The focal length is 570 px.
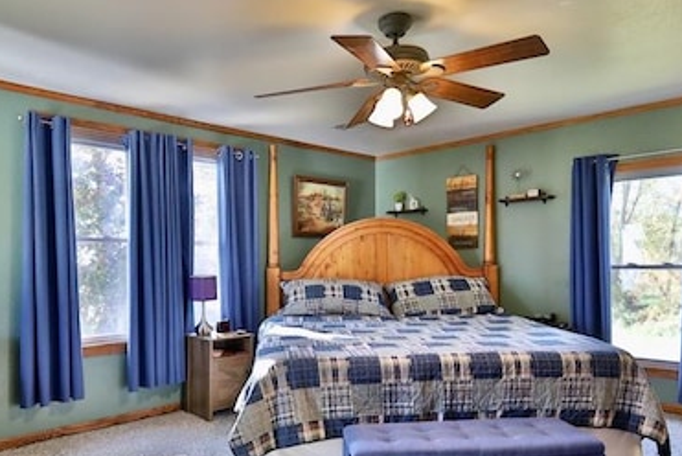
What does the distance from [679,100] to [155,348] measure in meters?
4.43

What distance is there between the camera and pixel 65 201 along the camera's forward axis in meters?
3.89

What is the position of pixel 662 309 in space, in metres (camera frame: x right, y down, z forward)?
(2.56, 0.67, 4.68)

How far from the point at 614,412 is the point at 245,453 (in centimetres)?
192

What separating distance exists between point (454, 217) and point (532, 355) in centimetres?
297

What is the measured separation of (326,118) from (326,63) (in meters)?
1.29

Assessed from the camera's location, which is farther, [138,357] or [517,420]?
[138,357]

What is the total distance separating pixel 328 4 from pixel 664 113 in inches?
124

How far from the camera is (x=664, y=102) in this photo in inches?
182

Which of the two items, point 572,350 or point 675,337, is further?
point 675,337

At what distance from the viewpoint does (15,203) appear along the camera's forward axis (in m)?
3.78

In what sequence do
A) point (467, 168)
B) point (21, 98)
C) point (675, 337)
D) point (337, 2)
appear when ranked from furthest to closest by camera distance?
1. point (467, 168)
2. point (675, 337)
3. point (21, 98)
4. point (337, 2)

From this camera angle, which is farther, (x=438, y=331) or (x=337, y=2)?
(x=438, y=331)

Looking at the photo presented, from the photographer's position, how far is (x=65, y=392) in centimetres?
379

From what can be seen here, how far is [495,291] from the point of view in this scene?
550cm

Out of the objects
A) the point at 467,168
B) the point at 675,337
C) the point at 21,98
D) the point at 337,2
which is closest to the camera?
the point at 337,2

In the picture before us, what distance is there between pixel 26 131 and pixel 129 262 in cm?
113

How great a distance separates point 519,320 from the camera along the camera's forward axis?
14.7 feet

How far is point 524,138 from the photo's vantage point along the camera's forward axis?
542 cm

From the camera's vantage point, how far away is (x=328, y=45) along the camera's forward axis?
131 inches

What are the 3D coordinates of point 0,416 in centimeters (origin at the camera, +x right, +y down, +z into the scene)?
(-225, 125, 360)

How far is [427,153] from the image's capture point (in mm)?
6159

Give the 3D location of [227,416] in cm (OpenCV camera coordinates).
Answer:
(-91, 150, 441)
